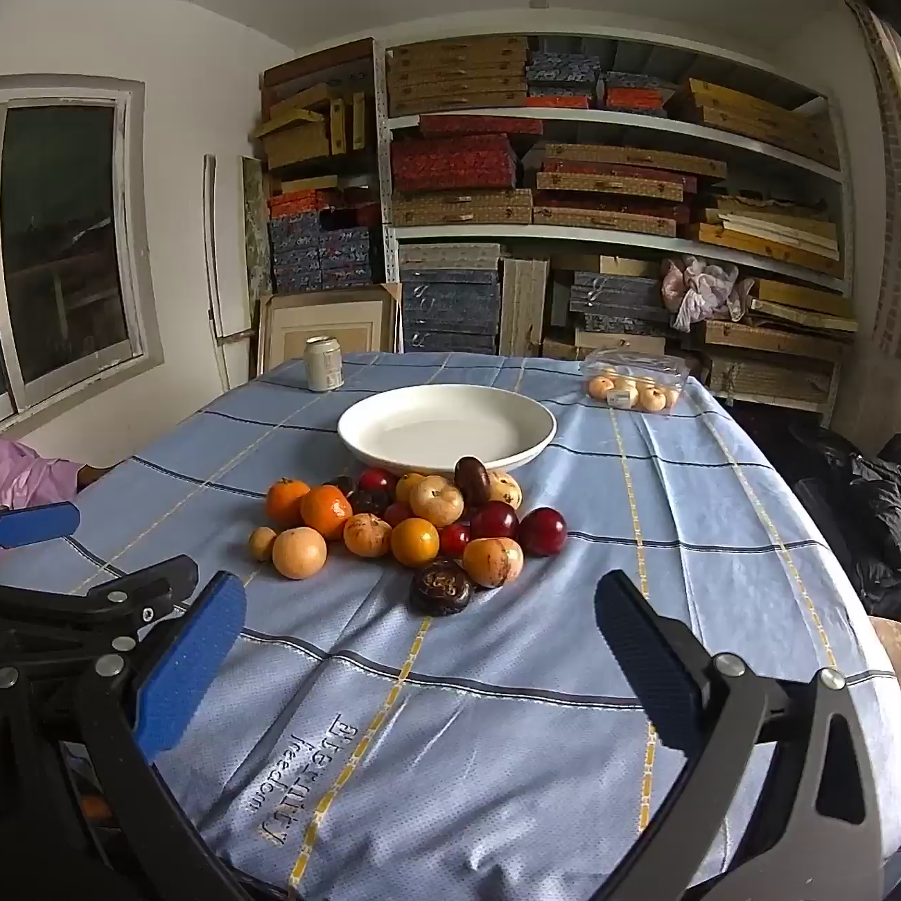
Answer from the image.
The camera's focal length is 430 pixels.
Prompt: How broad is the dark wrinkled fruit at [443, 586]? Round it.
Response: 0.04 m

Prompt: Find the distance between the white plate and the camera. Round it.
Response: 0.55 m

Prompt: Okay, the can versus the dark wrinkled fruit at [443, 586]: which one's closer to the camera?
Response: the dark wrinkled fruit

